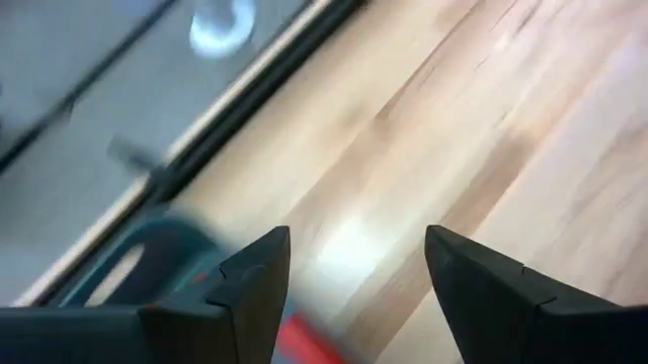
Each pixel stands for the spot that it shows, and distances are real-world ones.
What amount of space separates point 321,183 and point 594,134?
238 millimetres

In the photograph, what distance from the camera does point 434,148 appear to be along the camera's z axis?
29.2 centimetres

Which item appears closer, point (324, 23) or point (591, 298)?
point (591, 298)

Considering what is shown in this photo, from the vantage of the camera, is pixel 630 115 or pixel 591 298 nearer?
pixel 591 298

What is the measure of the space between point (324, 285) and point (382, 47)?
0.24 metres

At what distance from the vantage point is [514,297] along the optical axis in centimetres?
6.3

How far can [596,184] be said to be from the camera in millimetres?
265

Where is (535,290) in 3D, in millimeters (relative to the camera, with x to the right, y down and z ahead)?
(41, 21, 63)

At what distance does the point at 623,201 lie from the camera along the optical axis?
25.9 centimetres

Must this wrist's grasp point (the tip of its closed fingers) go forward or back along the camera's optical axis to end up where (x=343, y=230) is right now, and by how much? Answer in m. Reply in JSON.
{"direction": "forward", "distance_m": 0.171}

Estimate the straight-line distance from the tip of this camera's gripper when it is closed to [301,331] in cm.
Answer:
14.1

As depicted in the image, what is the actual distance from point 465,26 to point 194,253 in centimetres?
33.2

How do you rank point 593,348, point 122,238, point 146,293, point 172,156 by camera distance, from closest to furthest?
point 593,348 < point 122,238 < point 146,293 < point 172,156

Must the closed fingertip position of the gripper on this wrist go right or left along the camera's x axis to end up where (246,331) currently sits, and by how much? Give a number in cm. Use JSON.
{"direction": "left", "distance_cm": 2.7}

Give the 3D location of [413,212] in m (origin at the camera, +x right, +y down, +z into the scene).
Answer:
(0.073, 0.024, 0.278)

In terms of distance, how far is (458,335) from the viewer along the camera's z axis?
8.6 centimetres

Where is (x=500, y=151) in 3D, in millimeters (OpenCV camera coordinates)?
(151, -29, 283)

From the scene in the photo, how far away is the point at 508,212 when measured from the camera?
0.27m

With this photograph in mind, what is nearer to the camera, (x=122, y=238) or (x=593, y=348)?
(x=593, y=348)

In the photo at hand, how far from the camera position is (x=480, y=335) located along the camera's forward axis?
2.98 inches

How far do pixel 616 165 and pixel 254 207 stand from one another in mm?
307

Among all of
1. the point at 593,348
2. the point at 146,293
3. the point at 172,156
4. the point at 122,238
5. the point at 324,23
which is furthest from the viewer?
the point at 324,23

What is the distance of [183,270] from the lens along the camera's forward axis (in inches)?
10.74

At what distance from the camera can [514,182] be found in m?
0.27

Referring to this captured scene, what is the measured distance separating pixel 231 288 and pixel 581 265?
286 millimetres

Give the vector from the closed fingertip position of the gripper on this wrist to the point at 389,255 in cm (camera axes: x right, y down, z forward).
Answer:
(4.1, 3.9, 16.0)

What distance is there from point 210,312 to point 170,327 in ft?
0.04
